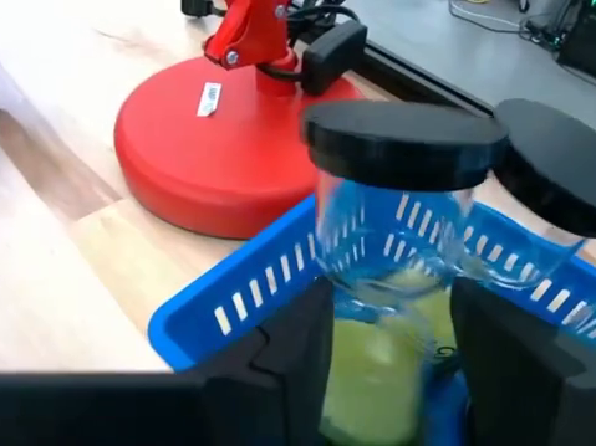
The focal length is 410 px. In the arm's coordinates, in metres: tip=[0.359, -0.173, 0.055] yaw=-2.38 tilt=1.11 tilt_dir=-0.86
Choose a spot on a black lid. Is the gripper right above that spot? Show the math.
Black lid: pixel (402, 148)
Spot straight below the gripper: (393, 293)
Offset right in the picture ~ -0.006 m (as if seen from straight overhead; perspective puts the point's pixel right of the landing spot)
Offset up in the picture ~ 0.001 m
Picture right, in the arm's axes = (cos(yaw), sin(yaw)) = (cos(-2.38), sin(-2.38)) = (-0.724, -0.690)
Picture up, in the arm's axes = (-sin(yaw), cos(yaw)) = (0.690, -0.724)
Move = offset right * picture right + offset up * picture up = -0.006 * (-0.724, -0.690) + 0.001 * (0.690, -0.724) = (0.005, 0.003) m
Target = tip + move = (0.359, -0.173) + (0.005, 0.003) = (0.364, -0.170) m
Distance to move = sqrt(0.005**2 + 0.003**2) = 0.006 m
Lined up (within 0.02 m)? 0.006 < 0.02, so yes
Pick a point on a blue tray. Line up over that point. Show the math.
Blue tray: pixel (243, 303)
Spot straight below the gripper: (393, 293)
Offset right in the picture ~ -0.043 m
Offset up in the picture ~ 0.010 m (as if seen from straight overhead; perspective puts the point's pixel below the landing spot)
Picture right, in the arm's axes = (cos(yaw), sin(yaw)) = (cos(-2.38), sin(-2.38)) = (-0.724, -0.690)
Picture up, in the arm's axes = (-sin(yaw), cos(yaw)) = (0.690, -0.724)
Move = offset right * picture right + offset up * picture up = -0.043 * (-0.724, -0.690) + 0.010 * (0.690, -0.724) = (0.038, 0.022) m
Target = tip + move = (0.359, -0.173) + (0.038, 0.022) = (0.397, -0.151) m
Distance to move = sqrt(0.038**2 + 0.022**2) = 0.044 m
Lined up already (within 0.02 m)? 0.044 >= 0.02, so no
